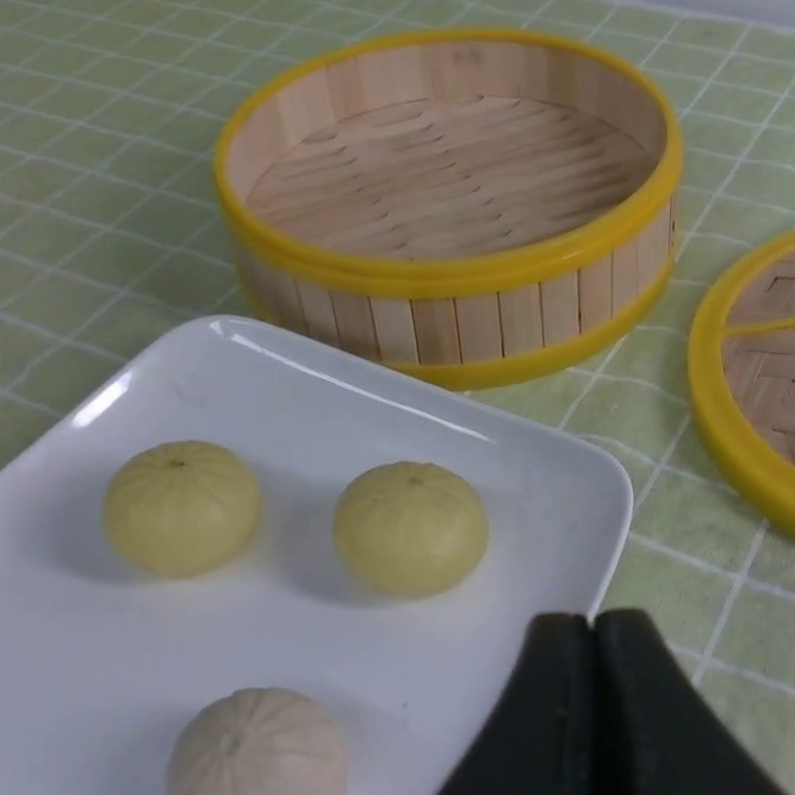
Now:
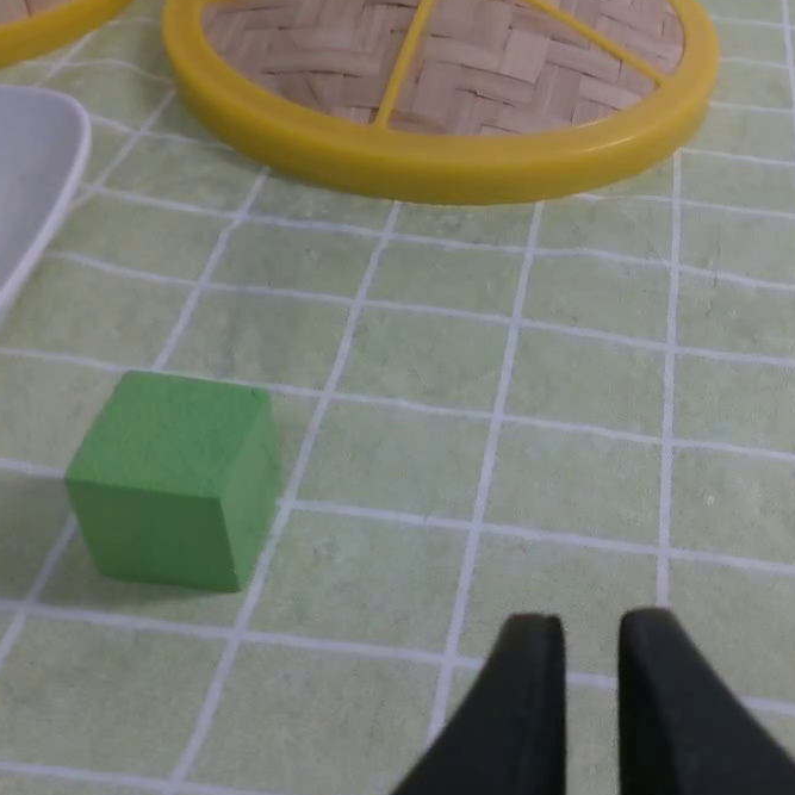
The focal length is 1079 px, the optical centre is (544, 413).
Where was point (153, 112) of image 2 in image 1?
[671, 442]
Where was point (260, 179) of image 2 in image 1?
[759, 534]
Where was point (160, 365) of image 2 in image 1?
hidden
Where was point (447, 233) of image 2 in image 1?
out of view
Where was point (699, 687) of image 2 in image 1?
on the gripper
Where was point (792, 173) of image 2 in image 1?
out of view
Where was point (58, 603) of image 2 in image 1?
out of view
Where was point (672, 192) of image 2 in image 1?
out of view
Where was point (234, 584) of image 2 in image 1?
out of view
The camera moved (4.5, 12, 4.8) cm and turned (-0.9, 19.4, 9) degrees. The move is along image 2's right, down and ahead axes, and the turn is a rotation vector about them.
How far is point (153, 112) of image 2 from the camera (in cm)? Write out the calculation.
Same point in image 1: (671, 442)
Lens distortion: small
With the camera's turn undone = (671, 442) rotated by (0.9, -19.4, -9) degrees = (304, 434)
Disparity in y = 434 - 112 = 322 px
Pixels from centre = 434 - 413 = 21 px
Depth = (focal length × move down - pixels from centre × move ahead) / disparity = (1079 × 12 - 21 × 4.8) / 322 = (12948 - 100.8) / 322 = 12847.2 / 322 = 39.9 cm
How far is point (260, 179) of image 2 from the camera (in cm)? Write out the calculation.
Same point in image 1: (759, 534)
Lens distortion: small
With the camera's turn undone = (759, 534) rotated by (0.9, -19.4, -9) degrees = (406, 509)
Disparity in y = 509 - 179 = 330 px
Pixels from centre = 509 - 413 = 96 px
Depth = (focal length × move down - pixels from centre × move ahead) / disparity = (1079 × 12 - 96 × 4.8) / 330 = (12948 - 460.8) / 330 = 12487.2 / 330 = 37.8 cm
